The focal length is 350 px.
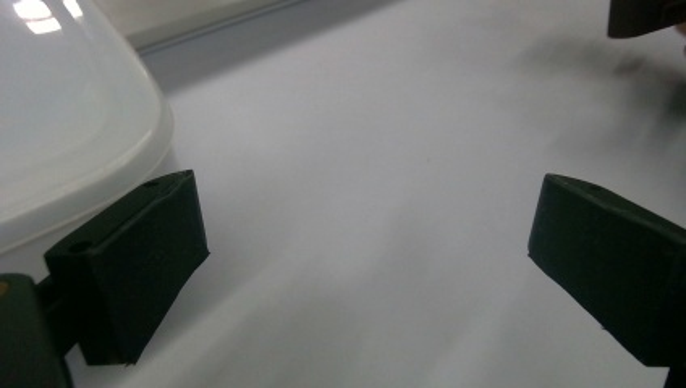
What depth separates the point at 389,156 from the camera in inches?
7.45

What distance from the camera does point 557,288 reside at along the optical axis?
0.496ft

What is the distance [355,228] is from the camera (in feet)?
0.52

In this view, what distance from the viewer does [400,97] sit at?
0.22 metres

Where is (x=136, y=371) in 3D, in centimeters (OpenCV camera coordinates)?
(-6.8, 5.8, 11.5)

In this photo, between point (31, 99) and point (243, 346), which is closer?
point (243, 346)

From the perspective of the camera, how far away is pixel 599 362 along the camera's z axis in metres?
0.13

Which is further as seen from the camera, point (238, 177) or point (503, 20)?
point (503, 20)

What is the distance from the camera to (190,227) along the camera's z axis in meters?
0.09

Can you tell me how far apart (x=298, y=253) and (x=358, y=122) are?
0.09 m

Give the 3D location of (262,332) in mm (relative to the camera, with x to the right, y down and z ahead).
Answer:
(-29, 50, 127)

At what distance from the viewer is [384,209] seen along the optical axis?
0.17 m

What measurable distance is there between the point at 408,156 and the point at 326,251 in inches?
2.93

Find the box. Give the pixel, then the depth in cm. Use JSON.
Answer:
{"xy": [65, 122], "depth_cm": 18.0}

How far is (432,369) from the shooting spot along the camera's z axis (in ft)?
0.41

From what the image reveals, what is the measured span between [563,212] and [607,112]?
0.697ft

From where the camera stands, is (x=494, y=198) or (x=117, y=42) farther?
(x=117, y=42)

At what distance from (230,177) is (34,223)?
0.263 feet
